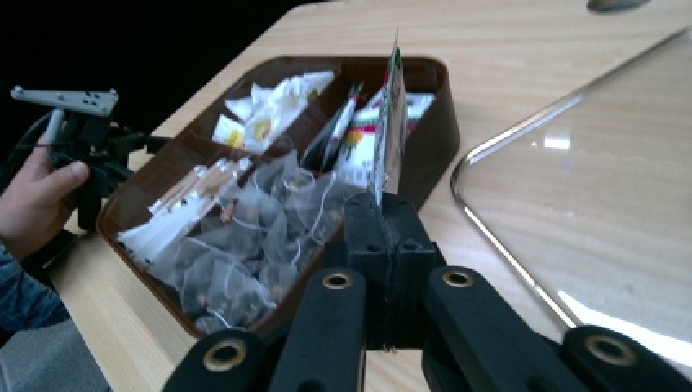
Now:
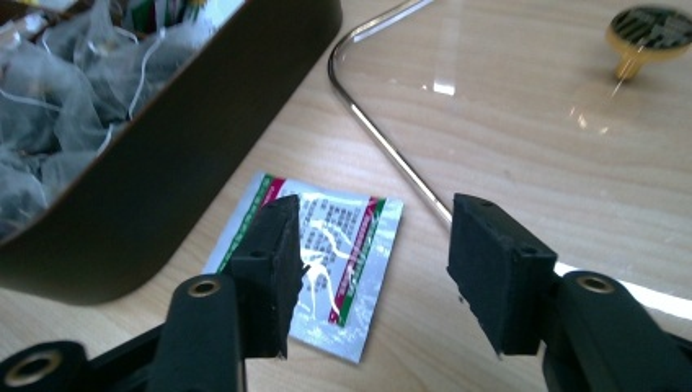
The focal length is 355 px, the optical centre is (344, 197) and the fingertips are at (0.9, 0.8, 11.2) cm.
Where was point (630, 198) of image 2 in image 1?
out of view
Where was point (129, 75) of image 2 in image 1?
[309, 205]
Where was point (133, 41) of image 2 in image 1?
[310, 178]
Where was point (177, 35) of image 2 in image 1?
[344, 175]
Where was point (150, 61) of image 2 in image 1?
[327, 196]
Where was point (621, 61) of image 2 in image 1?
out of view
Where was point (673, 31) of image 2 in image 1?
out of view
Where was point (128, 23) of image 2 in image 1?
[303, 161]
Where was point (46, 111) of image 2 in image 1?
[259, 232]
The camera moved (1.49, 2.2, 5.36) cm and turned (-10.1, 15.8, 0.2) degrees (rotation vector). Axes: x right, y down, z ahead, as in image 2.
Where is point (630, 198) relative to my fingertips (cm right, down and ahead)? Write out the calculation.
In image 1: out of view, so can't triangulate
Depth by eye ≈ 15.2 cm
Right of the camera ≈ 12.4 cm
Down from the camera ≈ 0.1 cm
From the fingertips = (right, down, depth) - fingertips = (12.4, 0.1, 15.2) - (0.9, 0.8, 11.2) = (11.5, -0.7, 4.0) cm
Would closing now pinch that exact spot? no
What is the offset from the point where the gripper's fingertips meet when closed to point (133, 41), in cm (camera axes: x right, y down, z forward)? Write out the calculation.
In image 1: (310, 178)
Lens distortion: small
With the camera's turn undone = (310, 178) rotated by (10.1, -15.8, -0.2) degrees = (203, 110)
Parallax in x = 203 - 133 = 70 px
Pixels from centre = 203 - 344 = -141 px
Depth = (focal length * move right - pixels from centre * move ahead) / parallax = (355 * 1.49 - (-141) * 5.36) / 70 = (528.95 - (-755.76)) / 70 = 1284.71 / 70 = 18.4 cm
Right of the camera = (x - centre x) * depth / focal length = (133 - 344) * 18.4 / 355 = -10.9 cm
Down from the camera = (y - centre y) * depth / focal length = (41 - 197) * 18.4 / 355 = -8.1 cm
From the fingertips = (right, down, depth) - fingertips = (-10.9, -8.1, 18.4) - (0.9, 0.8, 11.2) = (-11.8, -8.9, 7.2) cm
Would closing now pinch that exact spot? no
